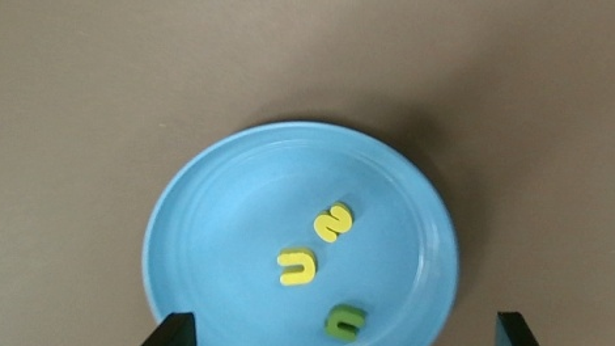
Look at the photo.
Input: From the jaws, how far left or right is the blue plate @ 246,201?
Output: 7.5 centimeters to the left
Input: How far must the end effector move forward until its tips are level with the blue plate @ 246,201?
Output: 16.0 centimeters
